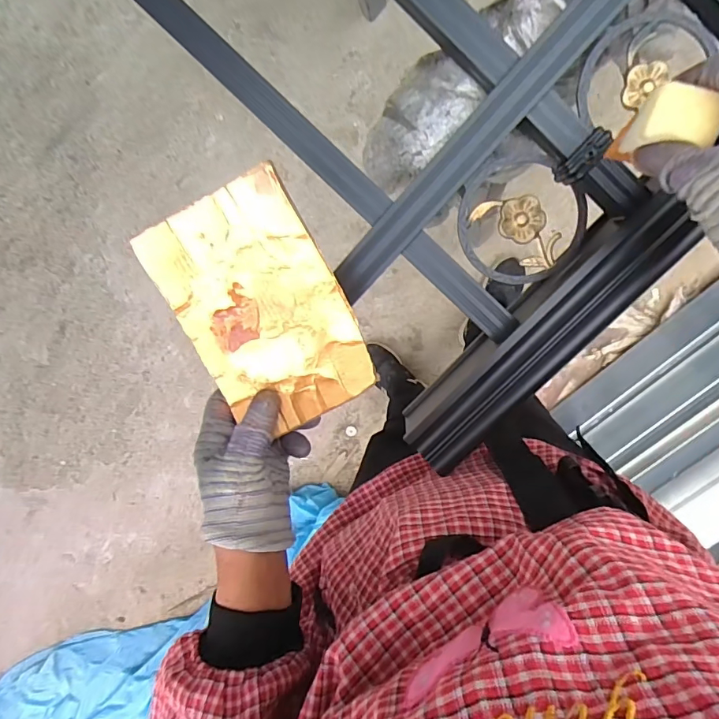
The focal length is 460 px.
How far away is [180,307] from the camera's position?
32.2 cm

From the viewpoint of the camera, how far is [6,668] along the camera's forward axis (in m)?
1.240

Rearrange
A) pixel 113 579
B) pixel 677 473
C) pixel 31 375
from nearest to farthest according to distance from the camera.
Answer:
pixel 677 473
pixel 31 375
pixel 113 579

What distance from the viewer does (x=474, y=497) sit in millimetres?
326

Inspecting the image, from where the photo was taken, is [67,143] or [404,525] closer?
[404,525]

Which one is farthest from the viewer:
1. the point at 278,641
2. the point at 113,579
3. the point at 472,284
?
the point at 113,579

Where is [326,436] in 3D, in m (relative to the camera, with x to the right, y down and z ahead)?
(-0.080, 0.188, 1.125)

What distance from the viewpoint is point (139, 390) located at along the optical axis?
1117 millimetres

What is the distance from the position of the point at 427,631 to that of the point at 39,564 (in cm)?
131.8

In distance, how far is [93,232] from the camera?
1.032 metres

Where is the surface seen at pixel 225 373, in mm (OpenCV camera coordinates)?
(-97, 10, 330)

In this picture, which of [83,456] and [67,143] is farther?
[83,456]

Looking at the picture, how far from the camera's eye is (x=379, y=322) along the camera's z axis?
1071 mm

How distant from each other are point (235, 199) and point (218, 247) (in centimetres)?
3.4

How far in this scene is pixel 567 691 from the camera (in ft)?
0.502

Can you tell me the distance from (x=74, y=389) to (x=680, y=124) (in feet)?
4.002

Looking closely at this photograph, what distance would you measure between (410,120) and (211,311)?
8.76 inches

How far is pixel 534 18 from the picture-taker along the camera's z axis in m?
0.349

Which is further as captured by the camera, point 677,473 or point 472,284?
point 677,473

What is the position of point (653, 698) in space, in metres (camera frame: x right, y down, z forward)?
(0.092, 0.107, 0.144)

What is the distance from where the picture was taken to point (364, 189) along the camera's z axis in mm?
361

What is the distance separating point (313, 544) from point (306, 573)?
0.084ft

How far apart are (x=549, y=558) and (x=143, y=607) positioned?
1.347 metres
